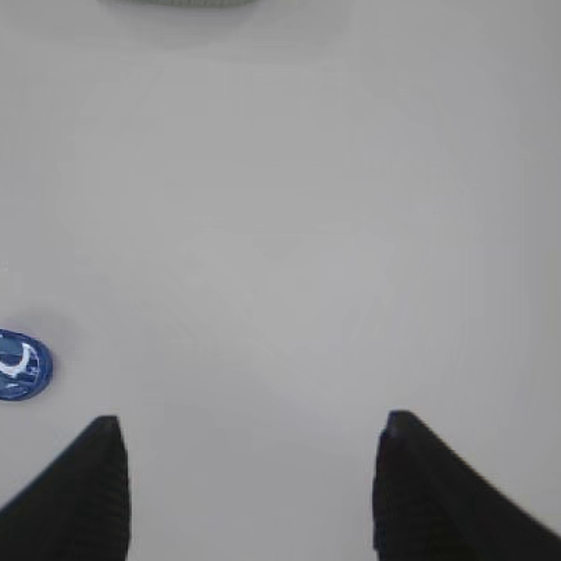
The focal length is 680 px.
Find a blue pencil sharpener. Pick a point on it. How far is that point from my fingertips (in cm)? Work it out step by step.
Where the fingertips would meet: pixel (249, 433), depth ~ 12.1 cm
Blue pencil sharpener: pixel (10, 368), depth ~ 35.9 cm
Forward = object depth - fingertip depth = 35.9 - 12.1 = 23.8 cm
Right of the fingertips ~ -12.7 cm
Down from the fingertips ~ 1.6 cm
Straight-line distance = sqrt(forward**2 + right**2 + down**2) = sqrt(23.8**2 + (-12.7)**2 + 1.6**2) = 27.0 cm
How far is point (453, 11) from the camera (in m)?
0.45
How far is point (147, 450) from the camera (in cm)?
37.8
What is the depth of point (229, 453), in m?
0.38
